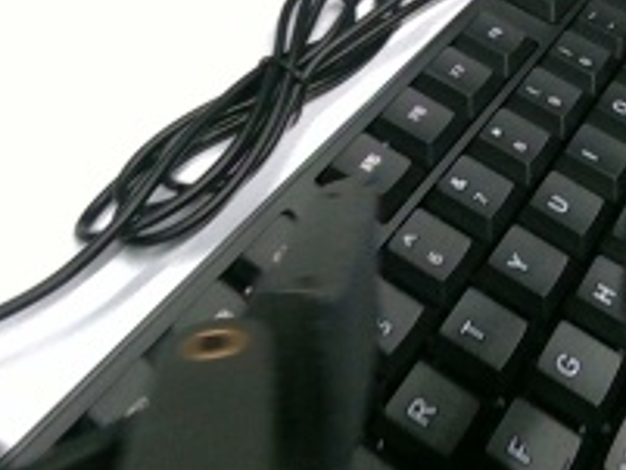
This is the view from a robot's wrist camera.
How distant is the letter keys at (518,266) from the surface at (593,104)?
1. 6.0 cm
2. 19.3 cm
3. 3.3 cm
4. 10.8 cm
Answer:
1
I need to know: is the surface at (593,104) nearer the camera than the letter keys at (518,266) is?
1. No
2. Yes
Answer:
1
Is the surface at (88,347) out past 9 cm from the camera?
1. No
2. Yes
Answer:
2
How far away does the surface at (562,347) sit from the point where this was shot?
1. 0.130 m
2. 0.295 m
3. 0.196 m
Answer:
1
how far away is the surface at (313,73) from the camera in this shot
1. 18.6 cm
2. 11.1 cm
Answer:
1
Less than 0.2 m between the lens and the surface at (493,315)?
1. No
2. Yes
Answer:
2
